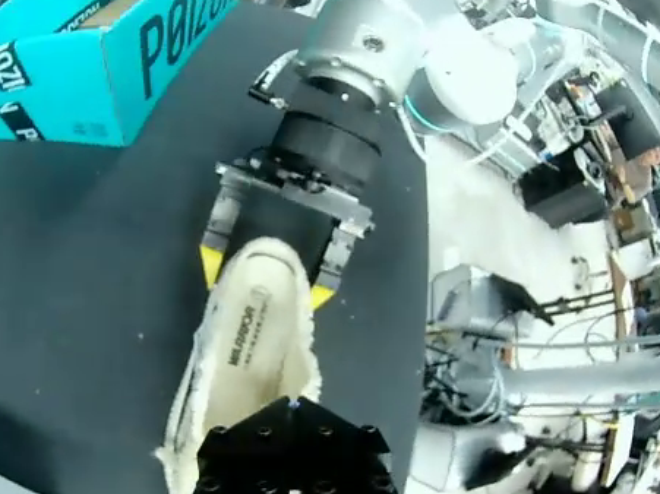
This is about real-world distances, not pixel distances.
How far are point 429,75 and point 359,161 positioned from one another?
164 mm

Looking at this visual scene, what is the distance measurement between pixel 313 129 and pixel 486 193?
73.19 inches

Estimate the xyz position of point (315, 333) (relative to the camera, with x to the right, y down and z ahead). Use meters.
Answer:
(-0.013, 0.082, 0.285)

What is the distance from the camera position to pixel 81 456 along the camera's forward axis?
6.28 inches

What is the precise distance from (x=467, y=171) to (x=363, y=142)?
1.781 m

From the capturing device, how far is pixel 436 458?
0.794 metres

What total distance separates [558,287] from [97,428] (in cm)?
252.0

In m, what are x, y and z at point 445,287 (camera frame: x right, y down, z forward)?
(0.426, 0.136, 1.075)

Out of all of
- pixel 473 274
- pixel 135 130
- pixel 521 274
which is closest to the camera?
pixel 135 130

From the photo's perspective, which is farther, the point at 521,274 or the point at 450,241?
the point at 521,274

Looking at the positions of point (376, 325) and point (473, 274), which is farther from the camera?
point (473, 274)

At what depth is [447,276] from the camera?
3.545ft

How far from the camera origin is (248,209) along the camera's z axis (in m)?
0.304

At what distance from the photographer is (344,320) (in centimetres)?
30.1

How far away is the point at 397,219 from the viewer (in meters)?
0.371

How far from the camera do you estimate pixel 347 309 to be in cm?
30.7

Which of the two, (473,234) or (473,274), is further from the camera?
(473,234)

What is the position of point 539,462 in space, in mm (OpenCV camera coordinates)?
(1404, 1269, 1265)

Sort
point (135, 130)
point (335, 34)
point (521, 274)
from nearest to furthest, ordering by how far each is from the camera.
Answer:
point (335, 34), point (135, 130), point (521, 274)

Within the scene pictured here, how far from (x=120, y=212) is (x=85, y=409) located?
0.193 m

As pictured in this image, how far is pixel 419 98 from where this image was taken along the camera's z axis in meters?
0.305

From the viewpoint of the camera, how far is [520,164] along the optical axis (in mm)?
1758

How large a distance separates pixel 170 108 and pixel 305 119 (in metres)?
0.236
